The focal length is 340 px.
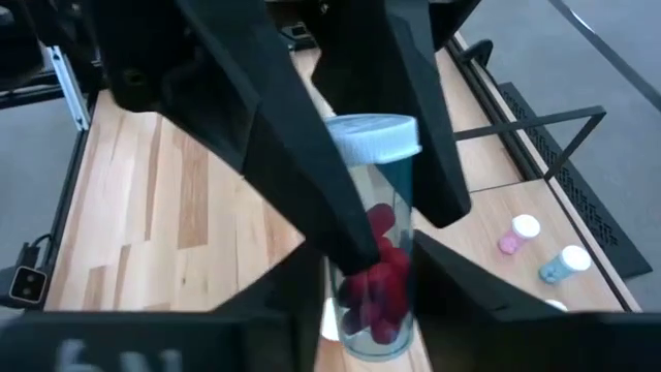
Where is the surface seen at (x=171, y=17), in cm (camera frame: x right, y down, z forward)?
(-3.7, -3.9, 7.4)

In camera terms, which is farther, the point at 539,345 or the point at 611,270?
the point at 611,270

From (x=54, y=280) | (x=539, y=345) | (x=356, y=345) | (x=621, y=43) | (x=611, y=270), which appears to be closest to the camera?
(x=539, y=345)

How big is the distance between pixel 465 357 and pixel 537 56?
7.330 ft

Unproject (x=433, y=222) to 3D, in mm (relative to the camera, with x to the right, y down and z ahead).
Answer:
(24, 8, 84)

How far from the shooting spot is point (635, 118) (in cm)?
157.2

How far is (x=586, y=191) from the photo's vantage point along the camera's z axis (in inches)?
30.90

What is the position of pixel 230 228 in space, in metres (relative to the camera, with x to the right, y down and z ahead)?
(-0.159, 0.061, 0.507)

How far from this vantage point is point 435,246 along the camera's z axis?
91 mm

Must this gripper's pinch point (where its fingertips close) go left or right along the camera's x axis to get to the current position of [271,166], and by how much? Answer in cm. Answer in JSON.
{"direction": "left", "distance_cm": 2.4}

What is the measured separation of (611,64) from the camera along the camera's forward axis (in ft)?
5.802

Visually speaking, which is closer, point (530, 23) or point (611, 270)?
point (611, 270)

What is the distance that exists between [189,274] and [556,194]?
52.9cm

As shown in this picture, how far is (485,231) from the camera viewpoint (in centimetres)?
42.7

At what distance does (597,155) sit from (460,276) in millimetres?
1831

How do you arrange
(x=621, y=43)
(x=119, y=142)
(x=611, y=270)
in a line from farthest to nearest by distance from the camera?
(x=621, y=43) → (x=119, y=142) → (x=611, y=270)

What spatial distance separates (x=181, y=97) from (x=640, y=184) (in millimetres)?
1861

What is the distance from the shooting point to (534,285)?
388 mm

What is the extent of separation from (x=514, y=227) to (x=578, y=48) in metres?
2.063

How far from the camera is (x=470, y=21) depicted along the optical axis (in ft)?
6.774

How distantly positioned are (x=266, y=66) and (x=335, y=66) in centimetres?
5.1

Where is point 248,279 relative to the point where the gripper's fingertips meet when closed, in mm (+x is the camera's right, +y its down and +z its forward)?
(-132, 107, 355)

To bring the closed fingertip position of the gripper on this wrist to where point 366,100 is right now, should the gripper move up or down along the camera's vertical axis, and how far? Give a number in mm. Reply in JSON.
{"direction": "up", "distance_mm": 44}

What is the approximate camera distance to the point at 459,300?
6.8cm

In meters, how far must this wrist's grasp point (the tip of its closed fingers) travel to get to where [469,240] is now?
0.354

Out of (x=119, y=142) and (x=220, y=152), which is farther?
(x=119, y=142)

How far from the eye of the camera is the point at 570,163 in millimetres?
829
